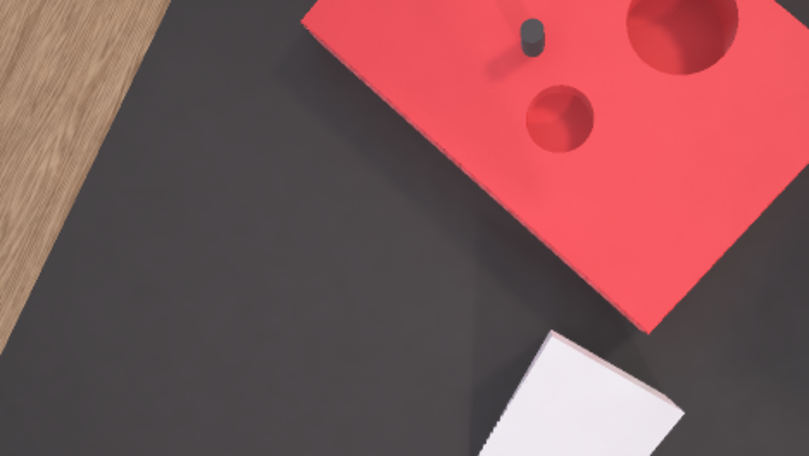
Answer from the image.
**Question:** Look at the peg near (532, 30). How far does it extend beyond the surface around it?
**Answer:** ~0.013 metres

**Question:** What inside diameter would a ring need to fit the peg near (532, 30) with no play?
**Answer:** ~0.007 metres

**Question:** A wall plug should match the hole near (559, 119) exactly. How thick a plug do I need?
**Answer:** ~0.021 metres

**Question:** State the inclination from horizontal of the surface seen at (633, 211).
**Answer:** ~0 deg

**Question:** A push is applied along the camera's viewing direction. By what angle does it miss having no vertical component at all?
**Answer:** ~78 deg

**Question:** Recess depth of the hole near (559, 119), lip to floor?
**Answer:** ~0.009 metres

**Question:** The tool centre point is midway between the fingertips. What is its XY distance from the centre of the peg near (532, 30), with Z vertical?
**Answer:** ~0.116 metres

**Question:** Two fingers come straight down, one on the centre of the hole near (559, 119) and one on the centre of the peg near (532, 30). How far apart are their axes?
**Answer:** ~0.024 metres

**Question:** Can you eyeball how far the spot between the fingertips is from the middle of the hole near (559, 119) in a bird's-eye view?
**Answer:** ~0.094 metres

